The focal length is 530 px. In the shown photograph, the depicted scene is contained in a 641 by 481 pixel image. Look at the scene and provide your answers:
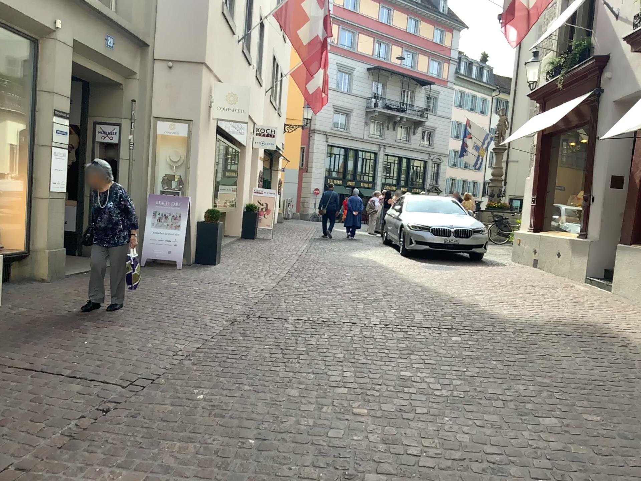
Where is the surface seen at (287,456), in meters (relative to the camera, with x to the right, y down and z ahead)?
(-0.14, 1.06, 2.63)

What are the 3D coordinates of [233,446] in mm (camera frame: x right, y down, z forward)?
(-423, 1051, 2729)

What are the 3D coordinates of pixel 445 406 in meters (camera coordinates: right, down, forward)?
(0.81, 1.03, 3.31)

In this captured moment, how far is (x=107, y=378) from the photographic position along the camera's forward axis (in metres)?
3.61

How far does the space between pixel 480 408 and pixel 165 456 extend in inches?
74.0

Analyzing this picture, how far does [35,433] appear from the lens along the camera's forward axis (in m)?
2.79

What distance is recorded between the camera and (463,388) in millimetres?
3615

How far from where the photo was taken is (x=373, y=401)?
3.37m

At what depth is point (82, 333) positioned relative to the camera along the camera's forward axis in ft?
14.8

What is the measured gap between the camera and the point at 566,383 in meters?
3.75

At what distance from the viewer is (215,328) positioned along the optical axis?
500 cm

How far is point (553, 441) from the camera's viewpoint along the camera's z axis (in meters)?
2.87

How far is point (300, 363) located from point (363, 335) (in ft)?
3.28

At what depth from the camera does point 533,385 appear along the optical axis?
368 centimetres
